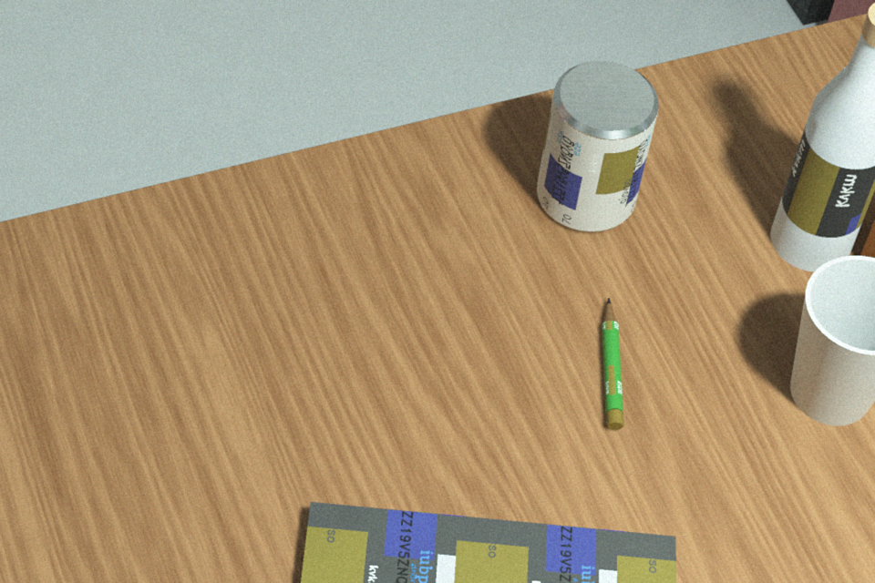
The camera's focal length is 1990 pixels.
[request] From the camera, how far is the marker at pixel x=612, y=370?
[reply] ~137 cm
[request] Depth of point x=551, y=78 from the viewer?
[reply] ~277 cm
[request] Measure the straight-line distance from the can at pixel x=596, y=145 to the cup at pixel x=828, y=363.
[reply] ~22 cm
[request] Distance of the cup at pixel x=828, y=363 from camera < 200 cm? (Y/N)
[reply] Y
